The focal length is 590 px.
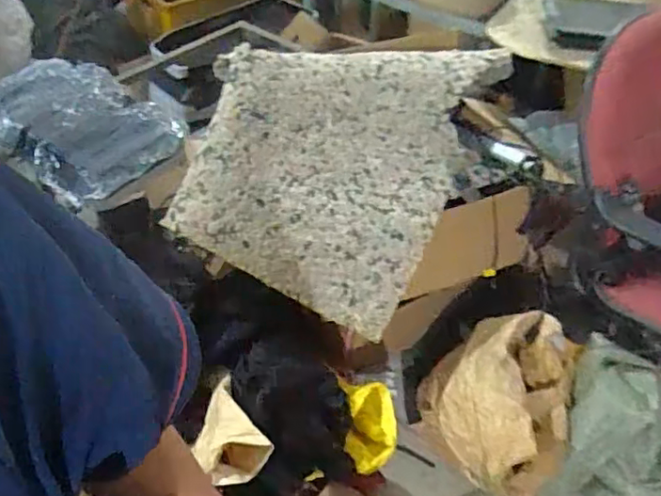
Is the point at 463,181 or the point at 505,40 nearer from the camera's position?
the point at 463,181

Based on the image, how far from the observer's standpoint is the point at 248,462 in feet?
3.772

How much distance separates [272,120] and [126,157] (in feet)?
1.210

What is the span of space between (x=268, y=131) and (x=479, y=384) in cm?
74.7

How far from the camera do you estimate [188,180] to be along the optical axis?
1.341 metres

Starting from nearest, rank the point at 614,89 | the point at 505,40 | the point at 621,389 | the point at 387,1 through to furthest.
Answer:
1. the point at 621,389
2. the point at 614,89
3. the point at 505,40
4. the point at 387,1

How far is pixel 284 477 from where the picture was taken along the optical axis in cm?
139.9

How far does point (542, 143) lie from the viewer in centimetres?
203.7

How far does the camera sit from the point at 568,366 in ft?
4.811

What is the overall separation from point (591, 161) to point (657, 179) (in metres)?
0.173

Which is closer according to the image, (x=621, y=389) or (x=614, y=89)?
(x=621, y=389)

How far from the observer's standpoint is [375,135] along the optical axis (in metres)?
1.456

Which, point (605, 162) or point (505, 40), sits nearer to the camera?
point (605, 162)

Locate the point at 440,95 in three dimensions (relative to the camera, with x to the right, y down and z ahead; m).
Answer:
(0.258, -0.373, 1.504)

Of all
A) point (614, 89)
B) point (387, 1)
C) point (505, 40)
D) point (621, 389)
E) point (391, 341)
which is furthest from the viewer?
point (387, 1)

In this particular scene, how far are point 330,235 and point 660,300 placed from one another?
72.7 centimetres

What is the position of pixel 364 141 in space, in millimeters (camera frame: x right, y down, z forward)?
(74, -255, 1447)

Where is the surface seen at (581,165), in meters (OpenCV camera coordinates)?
(0.659, -0.225, 1.726)

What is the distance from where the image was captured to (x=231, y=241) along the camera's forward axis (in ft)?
4.253

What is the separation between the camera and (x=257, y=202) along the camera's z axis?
1.324 m

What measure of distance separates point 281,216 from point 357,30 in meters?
1.513

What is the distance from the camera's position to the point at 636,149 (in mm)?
1651

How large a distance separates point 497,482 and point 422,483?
25.3 cm
